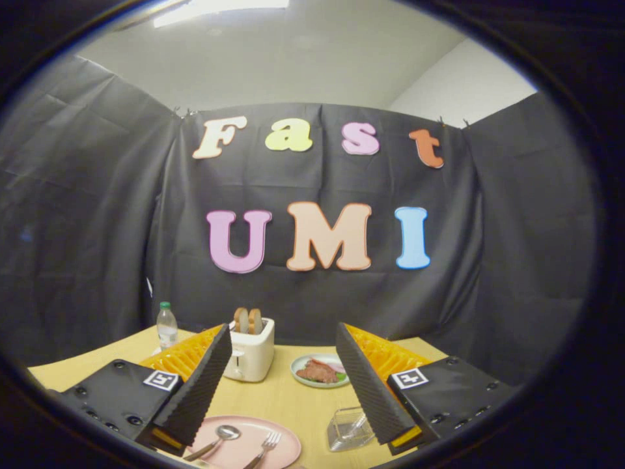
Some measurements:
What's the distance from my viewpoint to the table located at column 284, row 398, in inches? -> 14.4 in
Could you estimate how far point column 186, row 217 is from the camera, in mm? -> 851 mm
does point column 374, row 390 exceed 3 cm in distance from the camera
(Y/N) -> Y
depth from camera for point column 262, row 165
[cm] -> 91.9 cm
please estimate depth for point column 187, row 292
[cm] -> 80.2 cm
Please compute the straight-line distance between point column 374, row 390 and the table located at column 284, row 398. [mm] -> 494 mm
